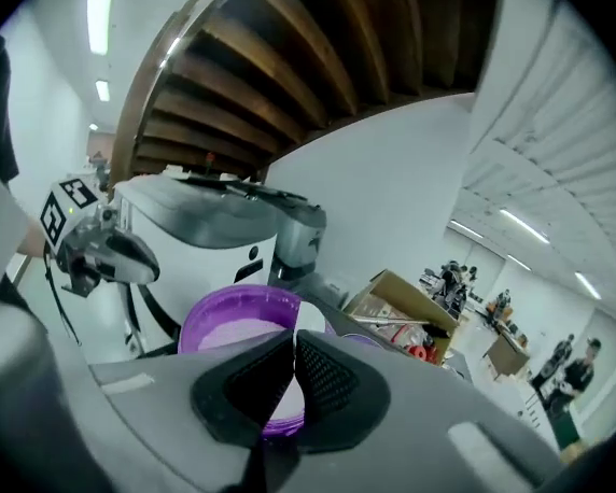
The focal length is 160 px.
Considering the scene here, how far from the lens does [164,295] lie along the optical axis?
34.7 cm

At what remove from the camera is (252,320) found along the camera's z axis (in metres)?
0.218

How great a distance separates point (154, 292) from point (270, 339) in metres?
0.492

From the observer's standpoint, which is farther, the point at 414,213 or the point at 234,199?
the point at 414,213

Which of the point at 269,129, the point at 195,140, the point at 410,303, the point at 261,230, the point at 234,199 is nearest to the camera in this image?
the point at 234,199

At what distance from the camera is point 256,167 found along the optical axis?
5.477ft

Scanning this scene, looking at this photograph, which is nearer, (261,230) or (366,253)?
(261,230)

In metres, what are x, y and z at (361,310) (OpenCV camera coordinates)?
(0.269, 0.319, 0.764)

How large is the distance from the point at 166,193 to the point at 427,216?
1.531m

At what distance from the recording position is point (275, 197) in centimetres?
93.6

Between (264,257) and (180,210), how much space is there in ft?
1.128

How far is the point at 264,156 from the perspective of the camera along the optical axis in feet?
5.285

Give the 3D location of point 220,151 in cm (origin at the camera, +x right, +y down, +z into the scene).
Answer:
(-78.5, -87.5, 124.7)

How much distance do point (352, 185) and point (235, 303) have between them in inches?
52.94

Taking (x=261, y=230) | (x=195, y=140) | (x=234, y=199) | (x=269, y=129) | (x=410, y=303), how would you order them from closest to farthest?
(x=234, y=199) < (x=261, y=230) < (x=410, y=303) < (x=195, y=140) < (x=269, y=129)

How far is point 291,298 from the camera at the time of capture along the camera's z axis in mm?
226

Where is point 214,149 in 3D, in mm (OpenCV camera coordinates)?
(-811, -870, 1193)

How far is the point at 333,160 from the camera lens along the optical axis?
1335 mm

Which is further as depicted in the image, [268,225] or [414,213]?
[414,213]

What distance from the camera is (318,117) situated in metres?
1.136

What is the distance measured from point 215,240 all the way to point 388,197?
127.7cm

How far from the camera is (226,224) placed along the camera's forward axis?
1.276 ft

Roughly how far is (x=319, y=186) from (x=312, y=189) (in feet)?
0.227
